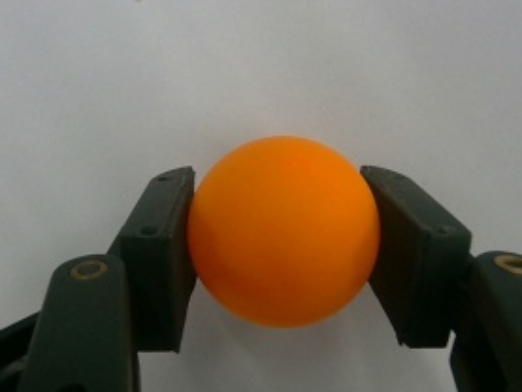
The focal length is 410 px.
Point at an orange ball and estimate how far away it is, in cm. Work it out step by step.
Location: (283, 221)
Edges: (198, 188), (368, 273)
Size in pixels = √((368 − 198)² + (273 − 188)²) = 190 px
True size ≈ 4.0 cm
Depth = focal length × true size ÷ size in pixels = 410 × 4.0 ÷ 190 = 8.6 cm
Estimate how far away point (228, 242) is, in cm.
8.3
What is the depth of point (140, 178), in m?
0.117
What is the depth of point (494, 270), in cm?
6.9
